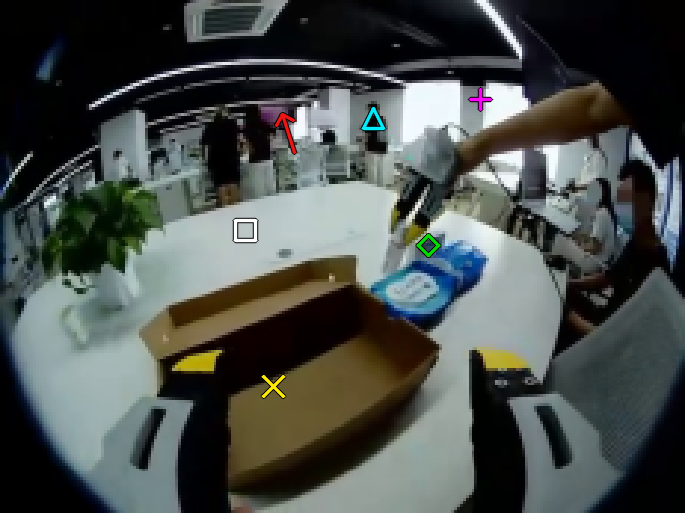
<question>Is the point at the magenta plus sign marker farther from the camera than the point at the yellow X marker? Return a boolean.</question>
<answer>true</answer>
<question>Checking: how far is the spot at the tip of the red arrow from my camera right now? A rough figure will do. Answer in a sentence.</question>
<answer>I'd estimate 2.8 metres.</answer>
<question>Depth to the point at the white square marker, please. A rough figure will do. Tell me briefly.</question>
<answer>Estimated at 0.7 metres.</answer>
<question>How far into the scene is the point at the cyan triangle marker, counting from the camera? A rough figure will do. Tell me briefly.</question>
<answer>3.2 metres.</answer>
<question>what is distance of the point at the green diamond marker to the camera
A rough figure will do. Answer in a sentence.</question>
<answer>The camera is 0.5 metres from the point at the green diamond marker.</answer>
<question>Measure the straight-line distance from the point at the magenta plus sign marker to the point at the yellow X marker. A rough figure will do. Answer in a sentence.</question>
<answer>It comes to 5.7 metres.</answer>
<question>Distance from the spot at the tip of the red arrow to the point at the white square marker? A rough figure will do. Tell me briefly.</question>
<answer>Roughly 3.0 metres in a straight line.</answer>
